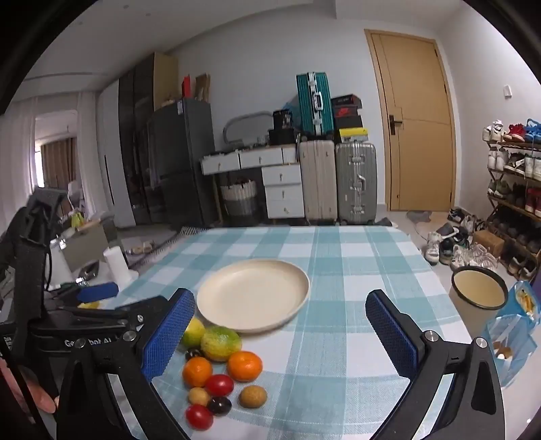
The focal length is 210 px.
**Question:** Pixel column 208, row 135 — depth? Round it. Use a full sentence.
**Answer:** Relative to the camera, pixel column 208, row 135 sits at a depth of 2.12 metres.

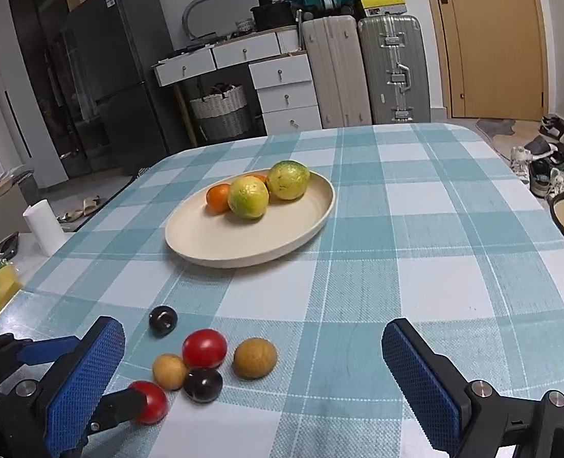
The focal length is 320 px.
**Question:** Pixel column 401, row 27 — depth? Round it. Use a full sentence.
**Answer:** Relative to the camera, pixel column 401, row 27 sits at a depth of 1.33 metres.

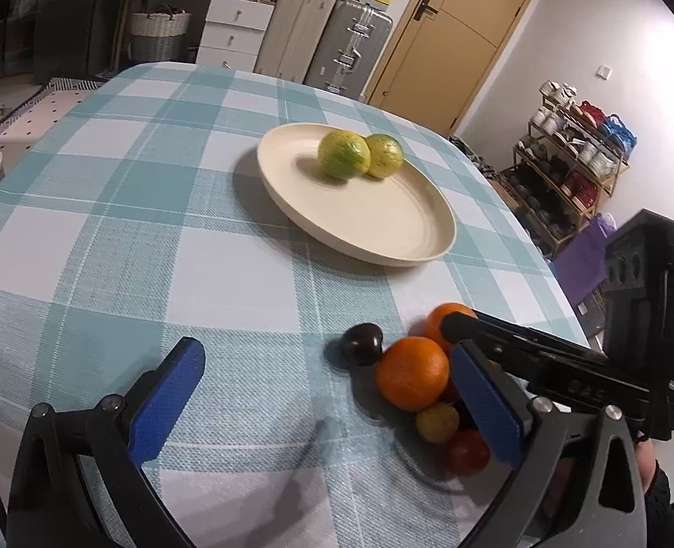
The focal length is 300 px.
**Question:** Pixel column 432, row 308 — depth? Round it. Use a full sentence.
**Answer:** Relative to the camera, pixel column 432, row 308 sits at a depth of 0.23 metres.

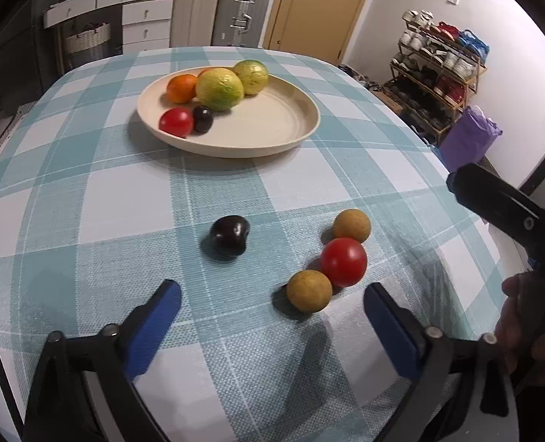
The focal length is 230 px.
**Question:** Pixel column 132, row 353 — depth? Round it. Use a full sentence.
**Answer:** Relative to the camera, pixel column 132, row 353 sits at a depth of 0.06 metres.

